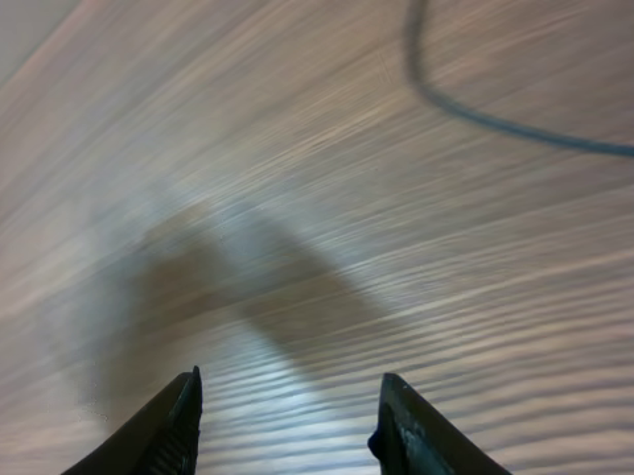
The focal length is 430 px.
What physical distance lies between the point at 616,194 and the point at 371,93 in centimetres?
14.7

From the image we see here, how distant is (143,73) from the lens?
16.68 inches

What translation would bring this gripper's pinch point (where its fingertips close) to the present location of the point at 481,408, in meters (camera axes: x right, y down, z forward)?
(0.085, 0.048, 0.116)

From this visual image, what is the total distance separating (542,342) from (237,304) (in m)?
0.187

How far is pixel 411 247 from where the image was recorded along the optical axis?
24.5cm

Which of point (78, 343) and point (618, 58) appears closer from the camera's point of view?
point (618, 58)

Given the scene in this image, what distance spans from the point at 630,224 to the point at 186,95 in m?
0.337

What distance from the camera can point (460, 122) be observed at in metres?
0.245

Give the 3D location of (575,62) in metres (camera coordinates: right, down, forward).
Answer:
(0.129, -0.088, 0.221)

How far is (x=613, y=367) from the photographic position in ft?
0.621

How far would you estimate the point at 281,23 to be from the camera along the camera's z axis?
0.335 m

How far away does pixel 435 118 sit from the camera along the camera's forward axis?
0.253 meters

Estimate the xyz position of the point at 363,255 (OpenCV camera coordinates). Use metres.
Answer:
(0.028, 0.011, 0.259)

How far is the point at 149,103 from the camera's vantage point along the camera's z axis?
40.7 cm

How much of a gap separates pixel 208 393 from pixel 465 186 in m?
0.217

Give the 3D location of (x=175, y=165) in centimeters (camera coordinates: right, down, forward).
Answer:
(-12.4, -6.3, 36.7)

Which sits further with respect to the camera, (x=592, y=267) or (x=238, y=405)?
(x=238, y=405)

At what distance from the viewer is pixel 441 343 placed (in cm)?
22.6

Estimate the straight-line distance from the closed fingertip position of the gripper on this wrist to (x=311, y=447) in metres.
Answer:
0.179

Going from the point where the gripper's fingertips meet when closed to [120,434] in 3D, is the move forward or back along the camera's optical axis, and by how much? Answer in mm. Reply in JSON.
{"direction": "back", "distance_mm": 31}

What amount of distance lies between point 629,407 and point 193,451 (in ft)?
0.603

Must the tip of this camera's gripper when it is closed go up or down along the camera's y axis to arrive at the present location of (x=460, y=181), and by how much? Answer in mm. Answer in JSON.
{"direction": "up", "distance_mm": 65}

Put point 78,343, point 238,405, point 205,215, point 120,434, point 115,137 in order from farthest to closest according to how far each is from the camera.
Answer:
point 115,137 > point 78,343 > point 205,215 > point 238,405 > point 120,434

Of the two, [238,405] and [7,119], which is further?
[7,119]

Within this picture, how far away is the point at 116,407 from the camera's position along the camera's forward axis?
1.127 feet

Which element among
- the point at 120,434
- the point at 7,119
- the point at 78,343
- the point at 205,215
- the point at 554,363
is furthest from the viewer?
the point at 7,119

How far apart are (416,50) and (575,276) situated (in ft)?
0.523
